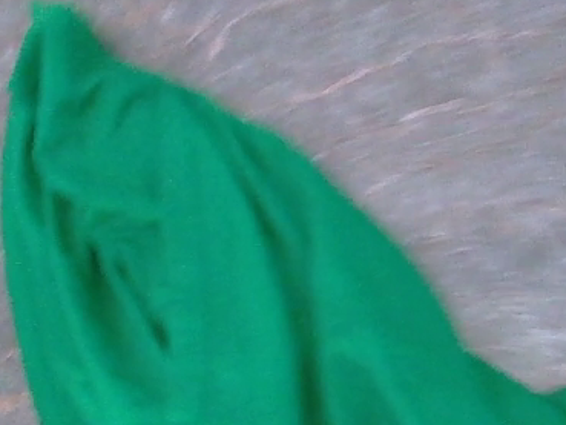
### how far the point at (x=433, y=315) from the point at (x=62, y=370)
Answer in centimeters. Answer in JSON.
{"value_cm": 21.8}

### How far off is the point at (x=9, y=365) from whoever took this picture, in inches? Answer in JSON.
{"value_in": 14.5}

